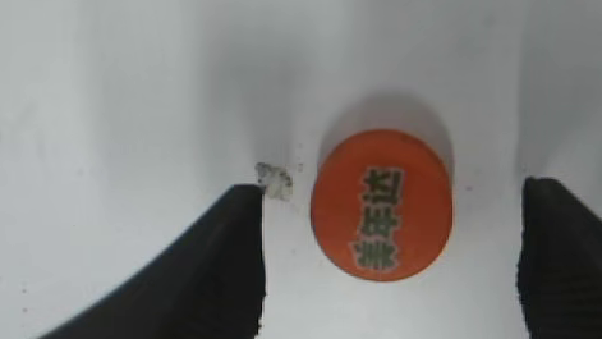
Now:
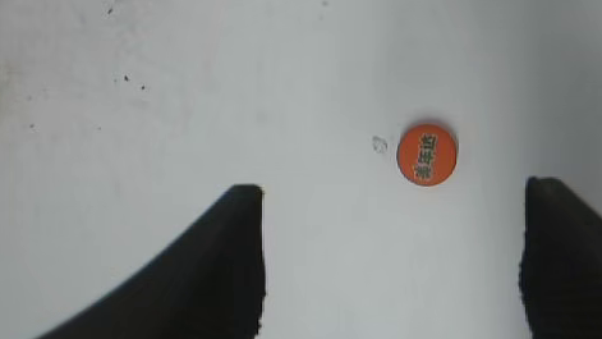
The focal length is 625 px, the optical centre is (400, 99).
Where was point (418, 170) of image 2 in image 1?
[364, 252]
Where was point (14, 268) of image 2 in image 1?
out of view
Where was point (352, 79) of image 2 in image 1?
[188, 33]
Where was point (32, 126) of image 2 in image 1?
out of view
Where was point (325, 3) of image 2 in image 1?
out of view
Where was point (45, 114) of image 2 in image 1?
out of view
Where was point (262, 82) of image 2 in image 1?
out of view
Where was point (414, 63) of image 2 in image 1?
out of view
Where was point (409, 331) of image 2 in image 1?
out of view
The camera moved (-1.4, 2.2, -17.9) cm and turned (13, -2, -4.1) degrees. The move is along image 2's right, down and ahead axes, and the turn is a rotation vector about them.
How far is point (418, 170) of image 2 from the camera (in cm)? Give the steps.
Match in image 1: (364, 252)
Lens distortion: small
Without the rotation = (364, 252) rotated by (-13, 2, 4.1) degrees = (367, 411)
Disparity in y = 411 - 170 = 241 px
Pixels from centre = 411 - 99 = 312 px
Depth = (focal length * move down - pixels from centre * move ahead) / disparity = (625 * 2.2 - 312 * (-17.9)) / 241 = (1375 - (-5584.8)) / 241 = 6959.8 / 241 = 28.9 cm
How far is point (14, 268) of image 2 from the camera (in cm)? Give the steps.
Match in image 1: out of view, so can't triangulate
Depth by eye ~ 32.2 cm
